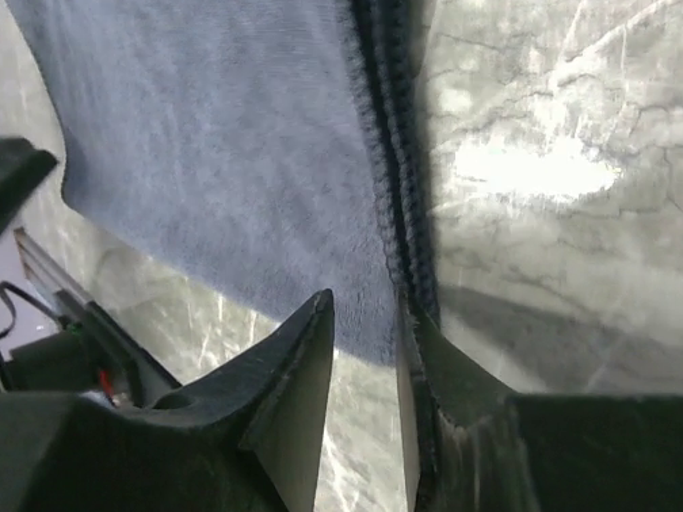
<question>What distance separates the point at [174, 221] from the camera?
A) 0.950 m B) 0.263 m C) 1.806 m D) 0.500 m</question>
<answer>B</answer>
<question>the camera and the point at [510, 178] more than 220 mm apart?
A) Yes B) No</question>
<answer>B</answer>
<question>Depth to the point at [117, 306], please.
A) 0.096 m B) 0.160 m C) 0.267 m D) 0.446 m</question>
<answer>D</answer>
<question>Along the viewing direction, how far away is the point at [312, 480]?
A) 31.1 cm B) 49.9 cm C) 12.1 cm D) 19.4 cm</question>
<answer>C</answer>
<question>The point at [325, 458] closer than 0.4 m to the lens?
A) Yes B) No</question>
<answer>A</answer>
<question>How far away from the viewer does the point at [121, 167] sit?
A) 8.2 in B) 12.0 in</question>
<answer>B</answer>
